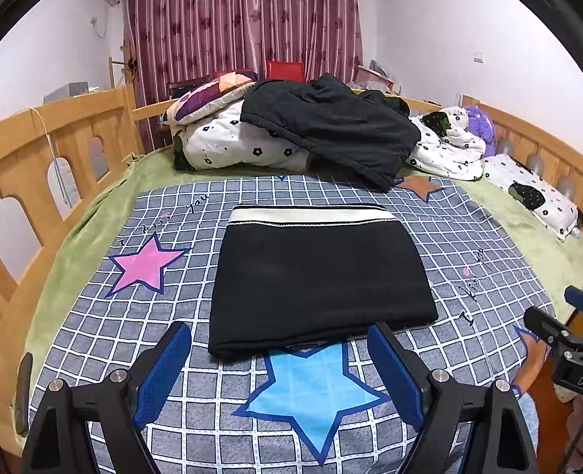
Input: Determine the distance from pixel 301,428 to pixel 147,158. Give it in m.
Output: 1.120 meters.
Input: From where this photo was taken, how far away is pixel 147,158, in m?
Output: 0.927 meters.
Input: Is it pixel 314,362 or pixel 285,96 that's closer to the camera?
Output: Pixel 314,362.
